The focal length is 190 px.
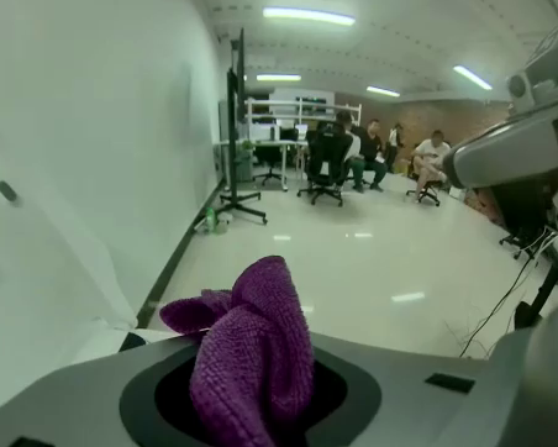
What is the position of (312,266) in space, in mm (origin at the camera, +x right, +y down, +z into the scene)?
(255, 313, 1364)

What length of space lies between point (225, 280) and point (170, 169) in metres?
0.849

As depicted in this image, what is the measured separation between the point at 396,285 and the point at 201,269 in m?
1.404

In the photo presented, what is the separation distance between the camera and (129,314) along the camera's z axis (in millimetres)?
307

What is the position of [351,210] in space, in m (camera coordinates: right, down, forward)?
(0.959, -0.176, 2.447)

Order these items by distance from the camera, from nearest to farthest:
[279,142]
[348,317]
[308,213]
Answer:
[348,317]
[308,213]
[279,142]

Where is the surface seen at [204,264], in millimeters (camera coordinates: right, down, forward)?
(-538, 300, 1256)

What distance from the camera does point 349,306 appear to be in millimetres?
1035

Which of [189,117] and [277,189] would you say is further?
[277,189]

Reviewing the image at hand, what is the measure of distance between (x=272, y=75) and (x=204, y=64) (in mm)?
3195

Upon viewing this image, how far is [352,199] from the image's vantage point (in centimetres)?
286.8

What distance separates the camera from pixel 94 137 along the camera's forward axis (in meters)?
0.437

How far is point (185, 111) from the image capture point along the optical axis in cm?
134.1

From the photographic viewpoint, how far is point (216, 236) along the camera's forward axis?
1.622 meters

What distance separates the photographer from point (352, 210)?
96.43 inches

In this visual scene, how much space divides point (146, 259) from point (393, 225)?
2487 millimetres

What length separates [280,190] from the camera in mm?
2997

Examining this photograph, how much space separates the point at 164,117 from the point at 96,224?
870 mm

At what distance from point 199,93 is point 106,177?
66.66 inches

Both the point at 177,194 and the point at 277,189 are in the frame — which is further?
the point at 277,189

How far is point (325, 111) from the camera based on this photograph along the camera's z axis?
15.730 ft

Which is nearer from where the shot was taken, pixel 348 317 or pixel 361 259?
pixel 348 317

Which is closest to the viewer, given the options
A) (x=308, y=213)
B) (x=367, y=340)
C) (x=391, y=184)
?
(x=367, y=340)
